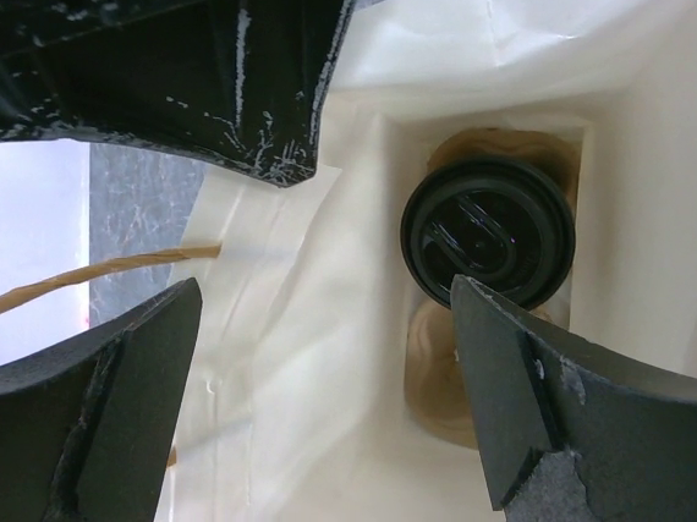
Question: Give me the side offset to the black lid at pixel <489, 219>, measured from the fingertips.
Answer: Right 8.2 cm

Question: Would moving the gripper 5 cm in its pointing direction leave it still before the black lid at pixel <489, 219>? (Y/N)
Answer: Y

